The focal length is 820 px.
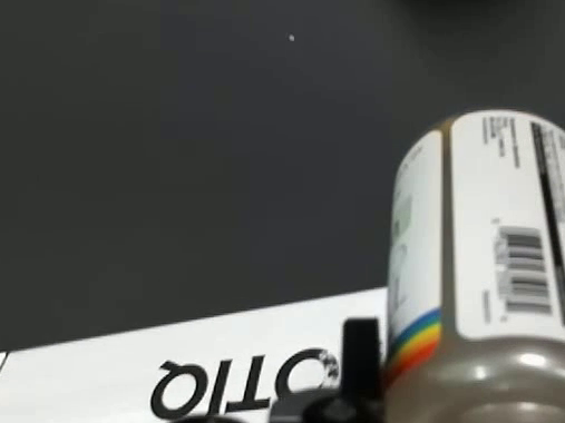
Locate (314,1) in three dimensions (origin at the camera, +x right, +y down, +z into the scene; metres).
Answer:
(0.011, -0.066, 0.263)

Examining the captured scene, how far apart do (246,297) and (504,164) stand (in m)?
0.217

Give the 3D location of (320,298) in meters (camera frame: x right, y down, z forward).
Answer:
(0.017, 0.039, 0.365)

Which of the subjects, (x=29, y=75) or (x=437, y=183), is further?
(x=29, y=75)

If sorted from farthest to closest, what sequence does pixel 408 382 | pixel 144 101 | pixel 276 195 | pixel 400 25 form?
pixel 276 195, pixel 144 101, pixel 400 25, pixel 408 382

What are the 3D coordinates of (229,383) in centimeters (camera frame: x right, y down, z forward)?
(-2.3, 7.4, 35.0)

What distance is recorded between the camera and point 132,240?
0.357 meters

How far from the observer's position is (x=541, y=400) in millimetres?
132

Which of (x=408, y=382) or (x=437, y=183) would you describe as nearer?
(x=408, y=382)

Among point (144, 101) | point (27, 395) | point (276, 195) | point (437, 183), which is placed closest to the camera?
point (437, 183)

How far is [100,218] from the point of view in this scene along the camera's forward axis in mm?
351

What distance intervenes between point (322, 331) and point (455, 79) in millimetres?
127

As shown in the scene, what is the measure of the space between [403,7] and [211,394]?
18.2 centimetres

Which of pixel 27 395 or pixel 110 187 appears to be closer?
pixel 110 187

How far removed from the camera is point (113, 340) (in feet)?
1.331

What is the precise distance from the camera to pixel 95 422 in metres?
0.372

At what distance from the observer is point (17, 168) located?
337 millimetres

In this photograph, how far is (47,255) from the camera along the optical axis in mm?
373

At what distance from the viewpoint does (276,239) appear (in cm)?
34.3

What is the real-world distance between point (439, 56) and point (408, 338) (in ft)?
0.479

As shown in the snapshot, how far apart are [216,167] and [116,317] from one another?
11.7 centimetres

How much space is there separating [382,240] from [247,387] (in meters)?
0.084

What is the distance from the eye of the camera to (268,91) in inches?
11.42
